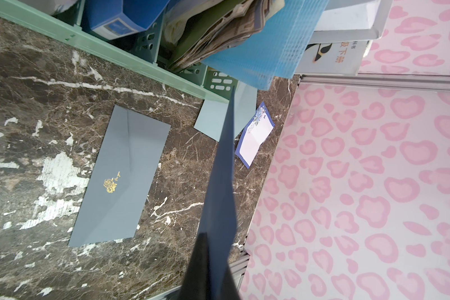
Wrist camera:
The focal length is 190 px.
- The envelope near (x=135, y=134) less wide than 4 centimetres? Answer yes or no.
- No.
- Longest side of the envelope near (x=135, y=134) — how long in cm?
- 21.9 centimetres.
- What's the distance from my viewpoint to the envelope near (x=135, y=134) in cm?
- 32.6 centimetres.
